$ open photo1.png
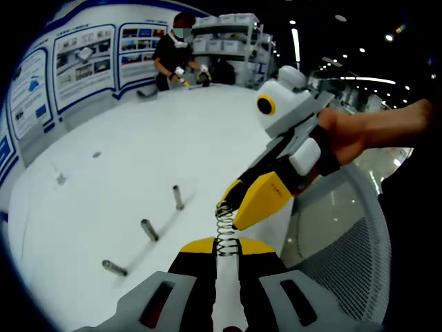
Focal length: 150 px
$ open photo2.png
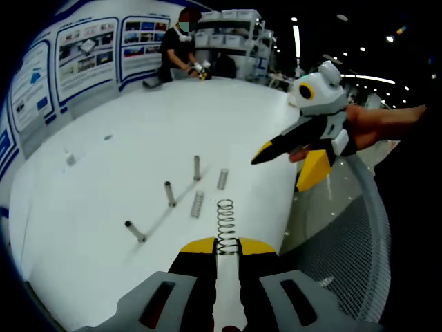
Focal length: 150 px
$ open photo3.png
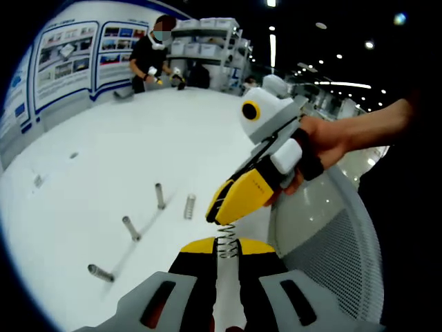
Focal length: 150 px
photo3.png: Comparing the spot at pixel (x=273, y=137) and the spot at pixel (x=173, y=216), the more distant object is the spot at pixel (x=173, y=216).
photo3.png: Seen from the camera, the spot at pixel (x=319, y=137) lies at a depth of 15.9 cm.
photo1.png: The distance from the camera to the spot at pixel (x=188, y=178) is 33.5 cm.
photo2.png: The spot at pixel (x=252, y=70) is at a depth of 249.6 cm.
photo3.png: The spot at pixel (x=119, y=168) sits 30.4 cm from the camera.
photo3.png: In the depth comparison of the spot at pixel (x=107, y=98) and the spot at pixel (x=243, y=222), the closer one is the spot at pixel (x=243, y=222).
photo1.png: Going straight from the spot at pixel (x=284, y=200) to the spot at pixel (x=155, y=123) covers 60.8 cm.
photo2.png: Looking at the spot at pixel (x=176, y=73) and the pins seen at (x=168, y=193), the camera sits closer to the pins seen at (x=168, y=193).
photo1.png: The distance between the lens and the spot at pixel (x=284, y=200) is 11.5 cm.
